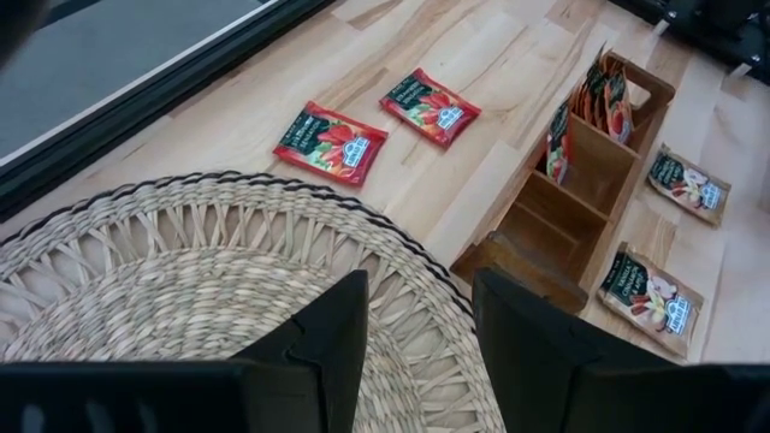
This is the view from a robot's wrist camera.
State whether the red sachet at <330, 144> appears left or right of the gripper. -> left
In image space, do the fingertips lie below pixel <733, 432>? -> no
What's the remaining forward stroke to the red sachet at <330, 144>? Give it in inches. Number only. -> 8.7
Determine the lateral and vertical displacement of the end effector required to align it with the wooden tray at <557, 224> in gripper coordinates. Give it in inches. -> 4.9 right and 2.1 down
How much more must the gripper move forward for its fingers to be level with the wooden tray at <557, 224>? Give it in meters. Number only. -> 0.191
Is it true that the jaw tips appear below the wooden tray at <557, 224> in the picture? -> yes
